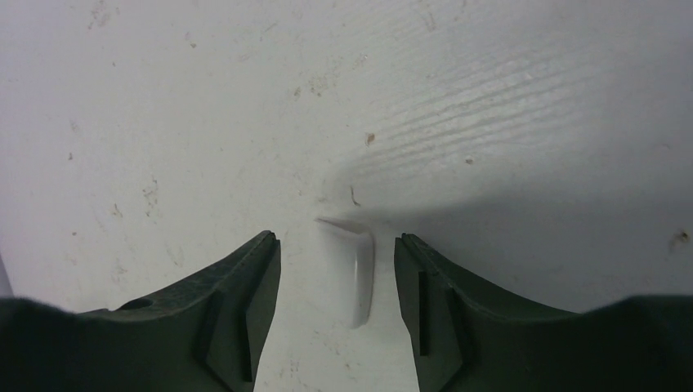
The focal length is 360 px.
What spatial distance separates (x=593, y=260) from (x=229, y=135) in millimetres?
184

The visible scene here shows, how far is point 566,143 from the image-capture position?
0.369 feet

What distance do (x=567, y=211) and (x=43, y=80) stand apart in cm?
46.6

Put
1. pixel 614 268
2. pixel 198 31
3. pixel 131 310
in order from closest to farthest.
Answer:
pixel 131 310, pixel 614 268, pixel 198 31

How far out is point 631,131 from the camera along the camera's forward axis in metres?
0.103

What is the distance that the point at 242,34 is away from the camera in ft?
0.610

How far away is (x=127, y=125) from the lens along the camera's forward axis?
273 millimetres

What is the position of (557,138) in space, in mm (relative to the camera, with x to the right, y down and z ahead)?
(69, -18, 114)

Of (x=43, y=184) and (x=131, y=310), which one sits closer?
(x=131, y=310)

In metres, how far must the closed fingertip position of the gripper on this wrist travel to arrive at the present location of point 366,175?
0.031

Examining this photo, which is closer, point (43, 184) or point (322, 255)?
point (322, 255)

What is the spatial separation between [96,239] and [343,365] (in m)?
0.304

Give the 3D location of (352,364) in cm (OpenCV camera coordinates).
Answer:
(0.4, 8.8, 18.5)

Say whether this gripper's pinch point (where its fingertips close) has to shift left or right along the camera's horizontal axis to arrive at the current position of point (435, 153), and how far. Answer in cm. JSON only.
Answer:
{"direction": "right", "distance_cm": 3.8}

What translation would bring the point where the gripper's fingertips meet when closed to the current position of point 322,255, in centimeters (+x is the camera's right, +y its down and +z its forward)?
(-0.8, 1.2, 3.1)

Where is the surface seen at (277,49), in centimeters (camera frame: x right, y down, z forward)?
(-3.3, -7.2, 17.4)

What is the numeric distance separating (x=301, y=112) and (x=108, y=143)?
0.220 metres

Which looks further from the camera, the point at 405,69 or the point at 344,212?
the point at 344,212

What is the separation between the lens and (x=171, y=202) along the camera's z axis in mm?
258

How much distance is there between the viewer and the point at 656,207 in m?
0.103

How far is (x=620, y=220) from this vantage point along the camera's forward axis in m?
0.108

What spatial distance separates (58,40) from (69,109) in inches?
2.42

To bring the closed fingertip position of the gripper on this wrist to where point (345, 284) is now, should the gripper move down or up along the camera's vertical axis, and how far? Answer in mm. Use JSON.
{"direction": "down", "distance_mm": 25}

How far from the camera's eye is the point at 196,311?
0.225ft

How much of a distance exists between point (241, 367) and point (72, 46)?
0.344m

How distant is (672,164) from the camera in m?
0.099

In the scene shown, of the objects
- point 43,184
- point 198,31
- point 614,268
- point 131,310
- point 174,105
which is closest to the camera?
point 131,310
